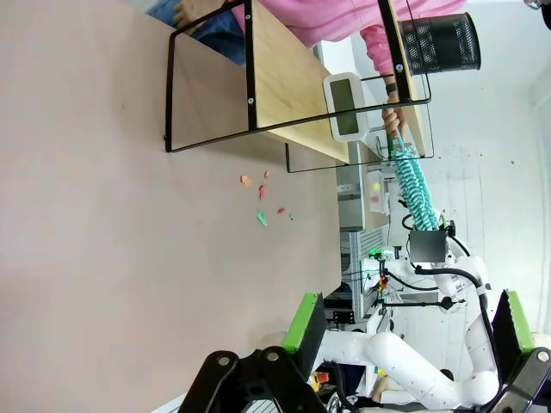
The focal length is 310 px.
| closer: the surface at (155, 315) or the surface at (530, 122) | the surface at (155, 315) |
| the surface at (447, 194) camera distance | 8.1ft |
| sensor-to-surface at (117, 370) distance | 1.1ft |
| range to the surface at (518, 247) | 7.2ft |
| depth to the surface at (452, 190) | 8.0ft |
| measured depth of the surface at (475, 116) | 7.7ft |
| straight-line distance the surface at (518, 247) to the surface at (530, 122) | 3.8ft |
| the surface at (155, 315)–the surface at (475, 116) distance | 9.6ft |
